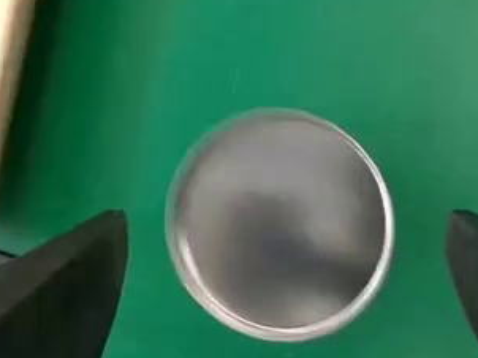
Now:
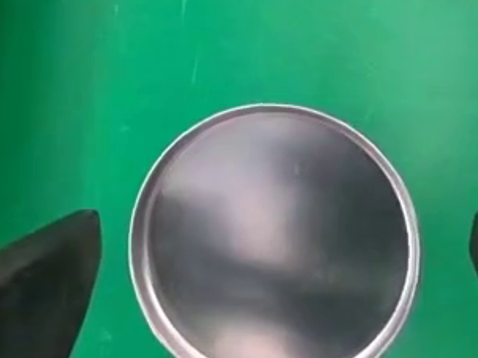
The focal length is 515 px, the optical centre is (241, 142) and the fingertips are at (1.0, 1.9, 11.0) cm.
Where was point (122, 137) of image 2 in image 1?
[169, 132]
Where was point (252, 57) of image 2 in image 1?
[287, 66]
